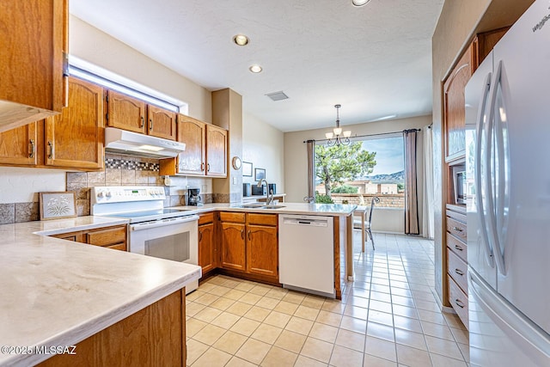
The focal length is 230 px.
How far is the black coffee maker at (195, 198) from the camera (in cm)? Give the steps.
Endpoints: (195, 187), (195, 205)
Real size ≈ 24.9 cm
Size in the image = 205 - 187 = 18 px
Distance = focal length × real size / size in the image = 230 × 24.9 / 18 = 318.2 cm
